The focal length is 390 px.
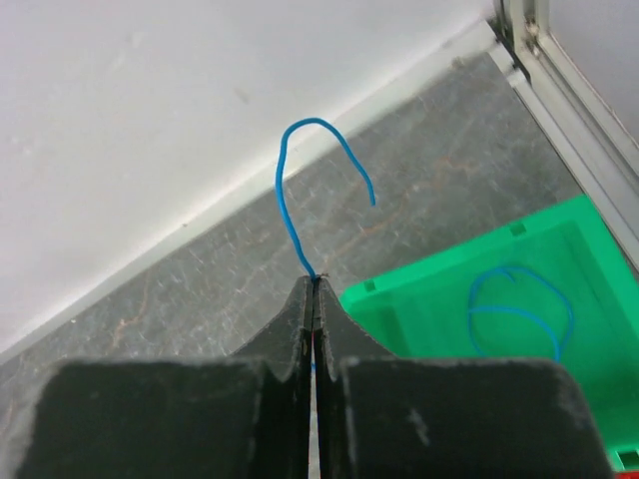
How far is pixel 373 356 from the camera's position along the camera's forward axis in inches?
3.13

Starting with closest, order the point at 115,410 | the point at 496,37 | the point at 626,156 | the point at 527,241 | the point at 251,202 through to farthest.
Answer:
the point at 115,410 → the point at 527,241 → the point at 626,156 → the point at 496,37 → the point at 251,202

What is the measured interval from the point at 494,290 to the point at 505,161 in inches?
3.79

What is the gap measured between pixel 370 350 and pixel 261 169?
0.347m

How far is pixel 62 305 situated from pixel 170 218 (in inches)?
9.68

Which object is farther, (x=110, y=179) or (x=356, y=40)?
(x=110, y=179)

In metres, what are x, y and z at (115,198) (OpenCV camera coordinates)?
(-0.201, -0.042, 0.386)

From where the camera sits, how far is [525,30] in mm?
314

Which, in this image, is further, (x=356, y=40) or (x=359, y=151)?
(x=359, y=151)

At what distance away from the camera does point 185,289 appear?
43.3 centimetres

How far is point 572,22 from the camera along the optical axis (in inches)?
10.71

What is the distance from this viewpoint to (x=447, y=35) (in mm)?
332

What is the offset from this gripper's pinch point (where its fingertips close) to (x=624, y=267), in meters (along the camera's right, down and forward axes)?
(0.144, -0.005, 0.029)

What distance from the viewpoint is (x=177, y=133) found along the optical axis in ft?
1.102

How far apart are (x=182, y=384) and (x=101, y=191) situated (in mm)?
394

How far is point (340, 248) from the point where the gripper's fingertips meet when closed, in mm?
197

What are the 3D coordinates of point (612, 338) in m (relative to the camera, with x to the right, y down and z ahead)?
(0.181, 0.061, 0.237)

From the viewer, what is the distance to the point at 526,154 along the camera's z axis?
28.1cm

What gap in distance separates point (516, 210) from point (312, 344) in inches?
9.49

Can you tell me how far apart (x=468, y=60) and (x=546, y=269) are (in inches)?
7.23

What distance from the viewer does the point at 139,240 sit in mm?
469

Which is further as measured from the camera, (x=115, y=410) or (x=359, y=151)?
(x=359, y=151)

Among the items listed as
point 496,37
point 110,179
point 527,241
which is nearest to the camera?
point 527,241

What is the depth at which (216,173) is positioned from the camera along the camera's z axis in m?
0.402

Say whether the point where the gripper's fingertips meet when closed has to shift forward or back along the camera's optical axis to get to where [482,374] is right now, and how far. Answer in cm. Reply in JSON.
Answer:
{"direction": "back", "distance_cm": 11.6}

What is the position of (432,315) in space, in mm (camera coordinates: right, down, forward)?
(87, 57, 294)

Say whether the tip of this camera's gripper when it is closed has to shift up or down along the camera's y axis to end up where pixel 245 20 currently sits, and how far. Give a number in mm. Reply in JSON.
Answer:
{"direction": "up", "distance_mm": 168}
